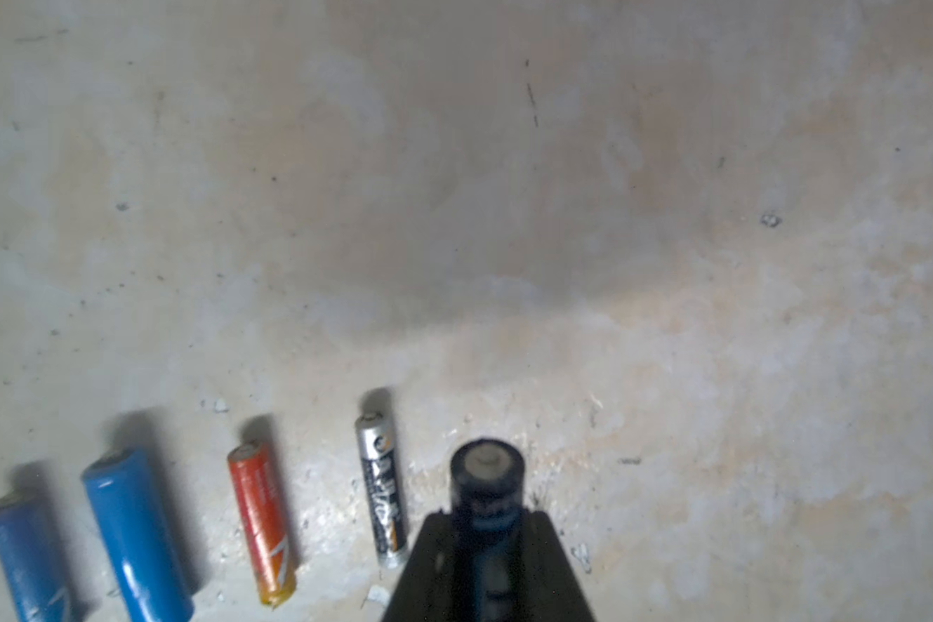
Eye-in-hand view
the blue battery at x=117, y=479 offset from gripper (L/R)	9 cm to the left
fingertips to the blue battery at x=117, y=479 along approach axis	2 cm
